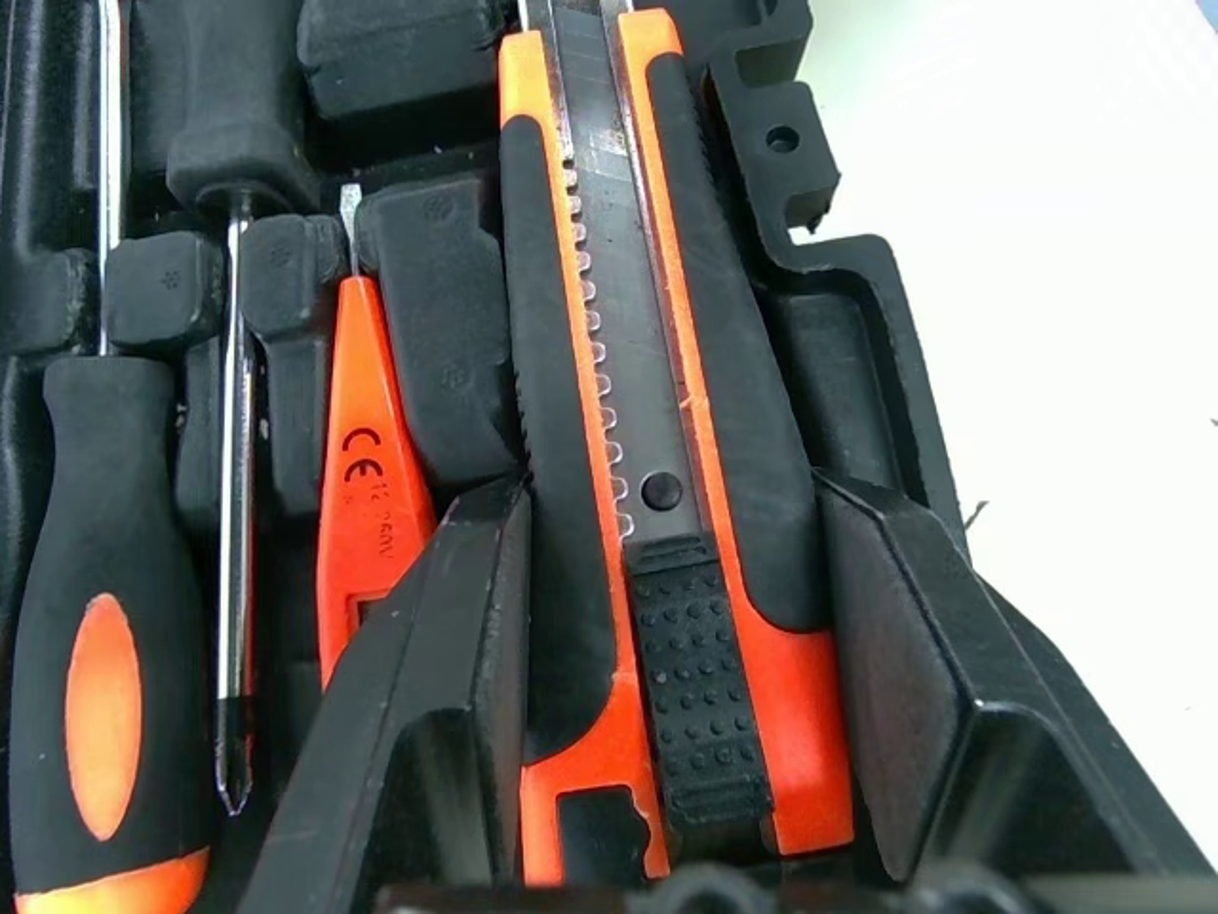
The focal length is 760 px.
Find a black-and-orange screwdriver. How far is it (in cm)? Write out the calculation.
Position in the image: (103, 667)
Edges: (23, 603), (200, 603)
Apparent span = 200 - 23 = 177 px
Physical span ≈ 2.4 cm
Distance from the camera = focal length * physical span / apparent span = 760 * 2.4 / 177 = 10.3 cm
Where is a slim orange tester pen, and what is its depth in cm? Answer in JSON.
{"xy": [372, 478], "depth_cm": 10.7}
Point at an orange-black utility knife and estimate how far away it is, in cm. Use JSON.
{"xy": [648, 379], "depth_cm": 10.2}
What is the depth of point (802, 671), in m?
0.092
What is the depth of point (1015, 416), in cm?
12.5
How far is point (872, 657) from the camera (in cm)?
8.1
